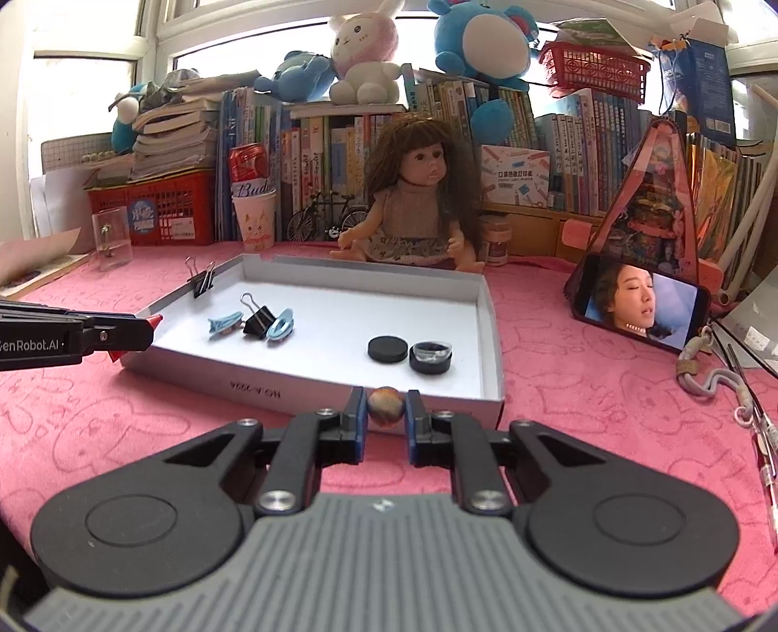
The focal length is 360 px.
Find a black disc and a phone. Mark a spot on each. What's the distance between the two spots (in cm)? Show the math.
Black disc: at (387, 349), depth ≈ 29.7 cm
Phone: at (655, 308), depth ≈ 32.2 cm
Gap across the image ≈ 30.1 cm
Depth gap = 32.2 - 29.7 = 2.5 cm
Total distance = sqrt(gap across the image^2 + depth gap^2) = sqrt(30.1^2 + 2.5^2) = 30.2 cm
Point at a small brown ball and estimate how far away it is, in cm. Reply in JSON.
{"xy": [390, 415], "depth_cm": 12.4}
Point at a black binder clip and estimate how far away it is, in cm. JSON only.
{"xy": [257, 323], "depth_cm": 31.7}
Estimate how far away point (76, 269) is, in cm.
51.2
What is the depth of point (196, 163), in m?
0.568
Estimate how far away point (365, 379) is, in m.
0.269
